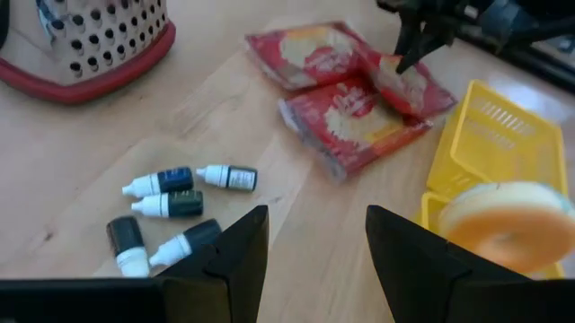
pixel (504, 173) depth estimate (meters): 0.34
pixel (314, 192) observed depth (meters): 0.26
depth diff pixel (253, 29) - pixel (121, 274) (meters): 0.19
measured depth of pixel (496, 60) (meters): 0.52
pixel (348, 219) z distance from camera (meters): 0.26
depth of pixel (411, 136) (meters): 0.32
